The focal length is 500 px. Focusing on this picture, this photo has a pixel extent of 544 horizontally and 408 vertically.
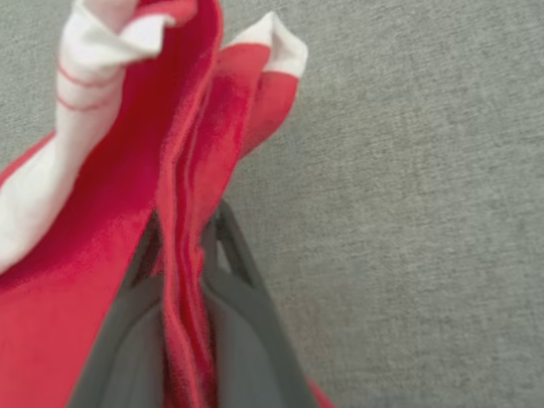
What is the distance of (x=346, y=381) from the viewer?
0.143 metres

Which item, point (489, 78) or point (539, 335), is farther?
point (489, 78)

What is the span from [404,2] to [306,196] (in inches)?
3.07

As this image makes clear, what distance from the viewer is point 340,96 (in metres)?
0.172

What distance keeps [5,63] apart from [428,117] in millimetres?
194

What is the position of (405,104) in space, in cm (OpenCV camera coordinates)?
(4.1, -3.2, 16.6)

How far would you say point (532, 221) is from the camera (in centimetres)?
14.7

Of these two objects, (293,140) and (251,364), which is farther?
(293,140)

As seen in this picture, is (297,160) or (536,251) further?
(297,160)

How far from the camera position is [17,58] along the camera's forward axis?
0.225 m

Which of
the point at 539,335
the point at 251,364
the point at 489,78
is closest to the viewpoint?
the point at 251,364

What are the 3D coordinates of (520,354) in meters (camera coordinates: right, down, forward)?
(0.060, 0.036, 0.137)

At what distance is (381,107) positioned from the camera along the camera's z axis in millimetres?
168

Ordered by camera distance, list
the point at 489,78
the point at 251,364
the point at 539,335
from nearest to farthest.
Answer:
the point at 251,364 < the point at 539,335 < the point at 489,78

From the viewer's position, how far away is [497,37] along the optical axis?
0.549 feet

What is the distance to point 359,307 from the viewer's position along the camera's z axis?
14.8 cm

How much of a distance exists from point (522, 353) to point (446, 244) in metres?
0.031

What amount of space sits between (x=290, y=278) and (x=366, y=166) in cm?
4.2

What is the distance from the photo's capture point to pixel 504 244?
0.480ft

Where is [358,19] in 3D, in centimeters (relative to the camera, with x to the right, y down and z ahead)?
(3.0, -6.5, 18.2)

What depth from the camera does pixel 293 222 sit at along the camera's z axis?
6.32 inches

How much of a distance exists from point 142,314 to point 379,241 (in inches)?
3.67
